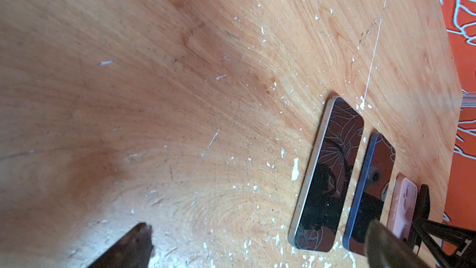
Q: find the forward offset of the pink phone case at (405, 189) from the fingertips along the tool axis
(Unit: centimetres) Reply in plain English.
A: Estimated 20.3 centimetres.
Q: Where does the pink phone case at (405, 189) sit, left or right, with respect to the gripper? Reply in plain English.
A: Right!
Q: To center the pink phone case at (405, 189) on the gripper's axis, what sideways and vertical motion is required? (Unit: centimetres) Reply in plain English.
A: Move the gripper 25.2 centimetres to the right and 18.2 centimetres down.
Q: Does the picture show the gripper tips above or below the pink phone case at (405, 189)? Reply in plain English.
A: In the picture, the gripper tips are below the pink phone case at (405, 189).
